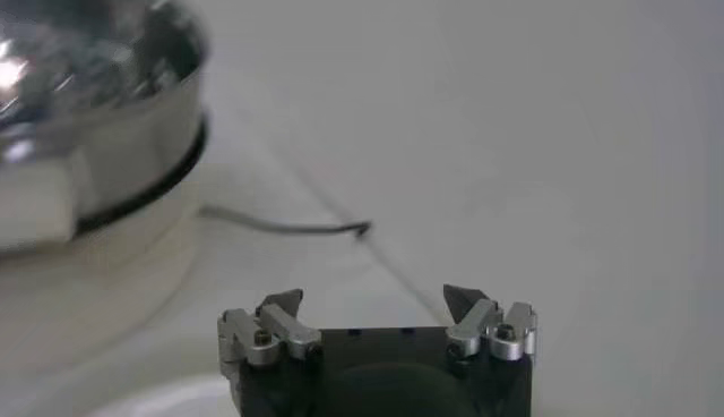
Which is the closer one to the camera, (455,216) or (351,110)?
(455,216)

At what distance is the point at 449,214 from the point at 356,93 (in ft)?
0.609

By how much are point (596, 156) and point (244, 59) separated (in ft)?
1.716

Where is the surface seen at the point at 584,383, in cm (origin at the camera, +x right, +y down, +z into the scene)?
(22.5, 17.2, 37.8)

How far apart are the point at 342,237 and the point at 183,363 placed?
0.788 feet

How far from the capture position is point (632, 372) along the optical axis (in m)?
0.342

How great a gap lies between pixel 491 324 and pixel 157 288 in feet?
1.090

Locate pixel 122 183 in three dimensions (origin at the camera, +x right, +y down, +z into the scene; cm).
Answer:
(-15.1, -2.0, 23.0)

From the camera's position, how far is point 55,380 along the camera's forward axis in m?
0.290

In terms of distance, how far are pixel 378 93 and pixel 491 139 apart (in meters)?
0.147

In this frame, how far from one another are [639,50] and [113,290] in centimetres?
48.6

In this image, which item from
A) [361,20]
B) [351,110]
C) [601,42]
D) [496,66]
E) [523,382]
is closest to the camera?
[523,382]

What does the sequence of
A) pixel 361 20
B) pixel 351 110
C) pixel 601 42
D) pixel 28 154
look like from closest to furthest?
1. pixel 28 154
2. pixel 601 42
3. pixel 361 20
4. pixel 351 110

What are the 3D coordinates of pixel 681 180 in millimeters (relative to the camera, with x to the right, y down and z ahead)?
(237, -26, 275)

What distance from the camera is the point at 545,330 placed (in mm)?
389

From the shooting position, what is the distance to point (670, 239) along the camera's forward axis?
0.291 metres

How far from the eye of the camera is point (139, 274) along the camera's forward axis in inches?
14.66

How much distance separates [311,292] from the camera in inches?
16.60

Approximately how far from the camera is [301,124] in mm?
553

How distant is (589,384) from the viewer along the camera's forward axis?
374mm

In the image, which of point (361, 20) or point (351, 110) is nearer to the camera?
point (361, 20)

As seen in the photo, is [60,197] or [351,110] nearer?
[60,197]

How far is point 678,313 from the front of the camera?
30.3 centimetres
